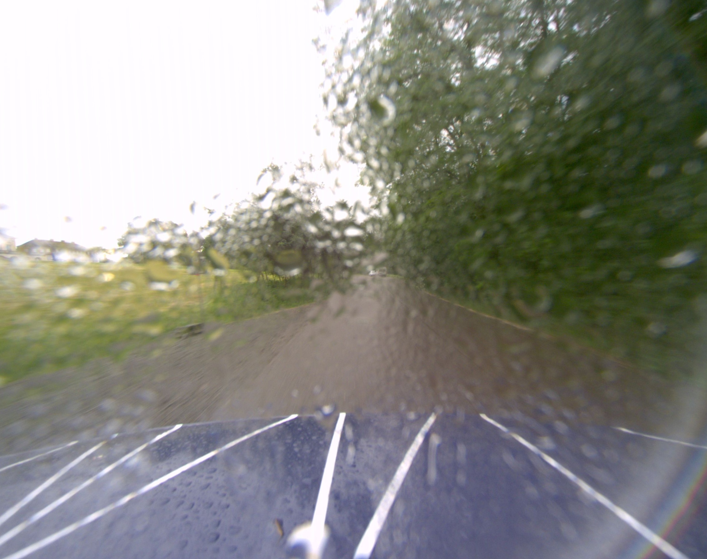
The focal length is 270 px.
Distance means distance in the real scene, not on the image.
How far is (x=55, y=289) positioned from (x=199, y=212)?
32.6 feet

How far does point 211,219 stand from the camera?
15.6 m

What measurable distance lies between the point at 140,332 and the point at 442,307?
1146 centimetres

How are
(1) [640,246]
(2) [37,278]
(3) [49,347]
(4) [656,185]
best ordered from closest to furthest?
(1) [640,246], (4) [656,185], (3) [49,347], (2) [37,278]

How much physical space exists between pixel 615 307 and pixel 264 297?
496 inches

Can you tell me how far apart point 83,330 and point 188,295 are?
7.89m

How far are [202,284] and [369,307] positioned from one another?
56.4ft

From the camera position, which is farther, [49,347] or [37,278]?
[37,278]

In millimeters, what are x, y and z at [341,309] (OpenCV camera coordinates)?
(-571, 1335, 12296)

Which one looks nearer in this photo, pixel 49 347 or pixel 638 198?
pixel 638 198

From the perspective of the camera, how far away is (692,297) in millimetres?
3285

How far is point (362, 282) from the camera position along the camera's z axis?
4640 centimetres

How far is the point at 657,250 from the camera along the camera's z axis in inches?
152

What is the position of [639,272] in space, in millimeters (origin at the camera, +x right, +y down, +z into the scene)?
(4082, -109, 4076)

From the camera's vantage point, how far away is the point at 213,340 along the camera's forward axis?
723cm

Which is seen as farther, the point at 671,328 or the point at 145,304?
the point at 145,304

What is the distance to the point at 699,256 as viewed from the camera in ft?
9.26

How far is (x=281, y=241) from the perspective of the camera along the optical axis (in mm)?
17846

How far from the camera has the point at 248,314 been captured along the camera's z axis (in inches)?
446

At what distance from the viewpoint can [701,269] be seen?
293 centimetres

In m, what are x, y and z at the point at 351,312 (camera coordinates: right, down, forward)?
(-0.13, 1.38, 11.40)

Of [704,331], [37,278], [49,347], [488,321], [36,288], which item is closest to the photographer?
[704,331]

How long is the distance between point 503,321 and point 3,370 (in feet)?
38.7
